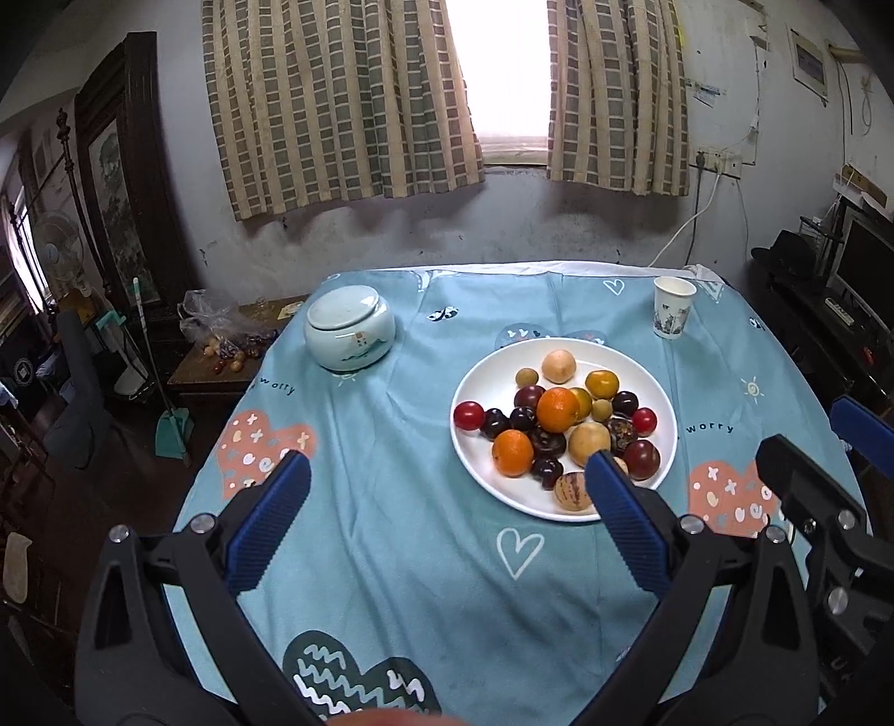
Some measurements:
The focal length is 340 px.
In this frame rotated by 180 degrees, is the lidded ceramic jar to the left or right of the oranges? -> right
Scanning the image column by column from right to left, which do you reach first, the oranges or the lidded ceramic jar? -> the oranges
